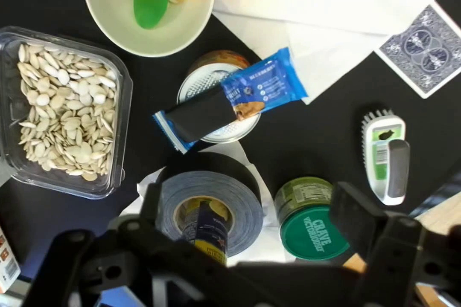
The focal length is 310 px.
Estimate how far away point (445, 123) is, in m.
0.358
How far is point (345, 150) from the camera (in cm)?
38.8
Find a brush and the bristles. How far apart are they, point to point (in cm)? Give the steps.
Brush: pixel (380, 160), depth: about 35.4 cm
Bristles: pixel (365, 136), depth: about 35.1 cm
Offset across the image: about 3.2 cm
Depth offset = 35.4 - 35.1 = 0.3 cm
Straight-line distance = sqrt(offset across the image^2 + depth offset^2) = sqrt(3.2^2 + 0.3^2) = 3.2 cm
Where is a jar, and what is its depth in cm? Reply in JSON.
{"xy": [302, 194], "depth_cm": 38.3}
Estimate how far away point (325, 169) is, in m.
0.406
